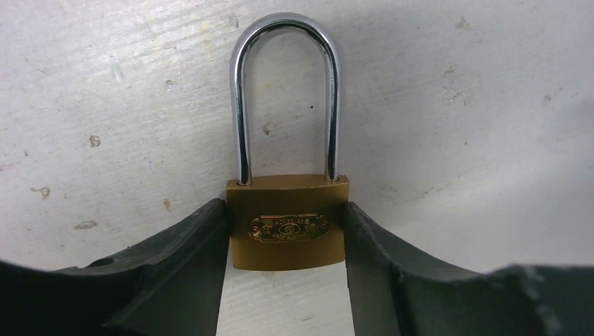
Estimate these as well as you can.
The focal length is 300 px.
Which of the brass padlock or the steel shackle would a wiper moving downward from the image's top border reach sooner?
The steel shackle.

Sorting the steel shackle and the brass padlock by pixel row counted from the top, largest first, which ends up first in the list: the steel shackle or the brass padlock?
The brass padlock.

